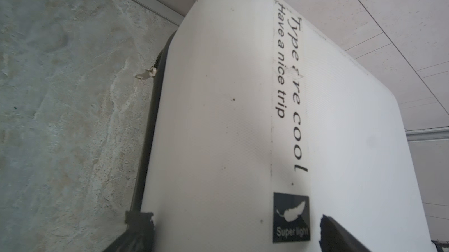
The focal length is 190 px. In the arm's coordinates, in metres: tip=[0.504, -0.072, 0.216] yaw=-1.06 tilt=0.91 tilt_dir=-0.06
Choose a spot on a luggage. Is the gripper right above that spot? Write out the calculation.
Luggage: pixel (224, 114)
Going straight down, the gripper lands at: (236, 225)
Error right in the image: about -0.010 m
Error up in the image: about 0.052 m
Image right, in the arm's axes = (cos(yaw), sin(yaw)) = (cos(-1.06), sin(-1.06)) = (0.489, -0.872)
Image up, in the arm's axes = (-sin(yaw), cos(yaw)) = (0.872, 0.489)
Move = error right * image right + error up * image up = -0.010 * (0.489, -0.872) + 0.052 * (0.872, 0.489) = (0.040, 0.034) m
New position = tip + move = (0.504, -0.072) + (0.040, 0.034) = (0.544, -0.038) m
Distance to move = sqrt(0.040^2 + 0.034^2) = 0.052 m
Lined up (within 0.02 m)? 0.052 >= 0.02, so no
